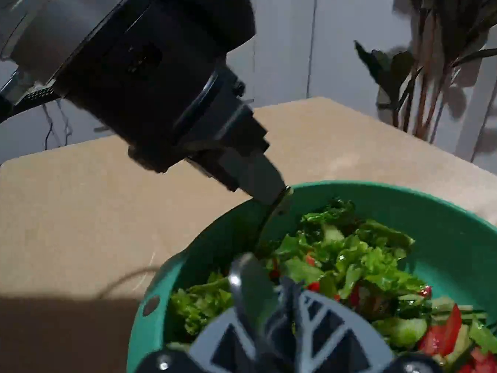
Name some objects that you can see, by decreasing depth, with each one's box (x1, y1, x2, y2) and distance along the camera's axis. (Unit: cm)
1. green lettuce: [356, 219, 415, 258], 28.0 cm
2. red tomato piece: [439, 305, 462, 356], 21.1 cm
3. red tomato piece: [419, 325, 443, 356], 20.8 cm
4. green lettuce: [170, 272, 232, 338], 19.0 cm

